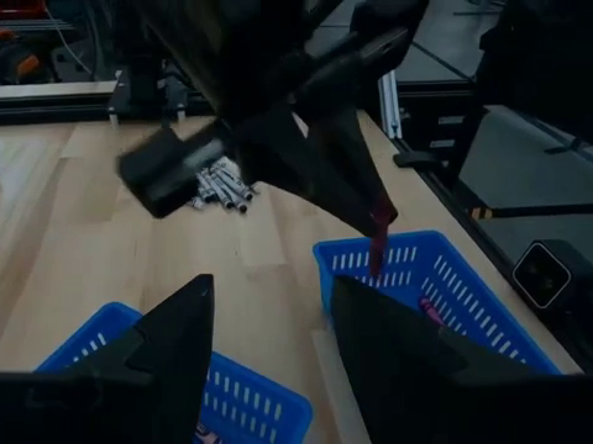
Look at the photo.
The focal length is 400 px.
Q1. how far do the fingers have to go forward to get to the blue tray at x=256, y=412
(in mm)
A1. 91 millimetres

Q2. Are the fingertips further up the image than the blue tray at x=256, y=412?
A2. yes

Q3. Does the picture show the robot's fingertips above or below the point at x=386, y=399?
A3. above

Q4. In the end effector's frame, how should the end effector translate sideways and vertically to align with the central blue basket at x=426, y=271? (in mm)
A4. right by 147 millimetres / down by 100 millimetres

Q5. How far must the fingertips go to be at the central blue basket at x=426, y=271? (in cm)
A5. 27.8 centimetres

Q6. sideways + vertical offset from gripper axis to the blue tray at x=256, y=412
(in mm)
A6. left by 3 millimetres / down by 133 millimetres

